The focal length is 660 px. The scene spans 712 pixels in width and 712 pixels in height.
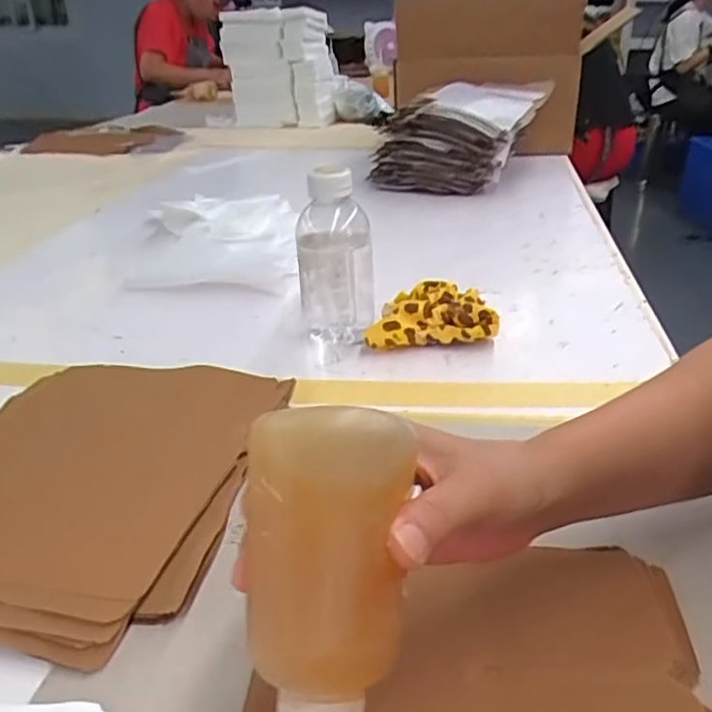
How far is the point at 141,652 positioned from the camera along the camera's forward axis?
1.069ft

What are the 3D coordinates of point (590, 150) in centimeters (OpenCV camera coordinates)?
(83.3, -73.0, 234.0)

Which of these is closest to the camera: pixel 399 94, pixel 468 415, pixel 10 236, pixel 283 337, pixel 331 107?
pixel 468 415

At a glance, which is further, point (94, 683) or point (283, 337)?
point (283, 337)

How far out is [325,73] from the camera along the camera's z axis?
5.782ft

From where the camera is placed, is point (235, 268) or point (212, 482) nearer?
point (212, 482)

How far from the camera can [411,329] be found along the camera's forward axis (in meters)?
0.602

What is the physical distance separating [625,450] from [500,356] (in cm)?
27.0

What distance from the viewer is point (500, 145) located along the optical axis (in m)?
1.080

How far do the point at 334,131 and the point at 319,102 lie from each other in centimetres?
16.3

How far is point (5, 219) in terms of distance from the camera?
1.205 metres

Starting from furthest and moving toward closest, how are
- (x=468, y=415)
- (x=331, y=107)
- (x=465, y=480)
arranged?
1. (x=331, y=107)
2. (x=468, y=415)
3. (x=465, y=480)

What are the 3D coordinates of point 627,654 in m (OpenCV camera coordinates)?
(0.125, 0.138, 0.304)

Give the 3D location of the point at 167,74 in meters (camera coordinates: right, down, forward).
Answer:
(-0.759, -1.133, 2.657)

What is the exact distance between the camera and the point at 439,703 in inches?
11.18

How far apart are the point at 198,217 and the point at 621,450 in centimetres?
78.5

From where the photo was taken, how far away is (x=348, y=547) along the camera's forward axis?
22.4 cm

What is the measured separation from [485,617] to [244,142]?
1544 millimetres

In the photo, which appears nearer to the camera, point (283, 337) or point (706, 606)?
point (706, 606)

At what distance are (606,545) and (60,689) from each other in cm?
29.2

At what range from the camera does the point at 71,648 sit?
0.321 m

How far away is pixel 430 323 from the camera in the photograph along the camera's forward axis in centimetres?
60.3

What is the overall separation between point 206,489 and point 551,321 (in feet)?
1.283
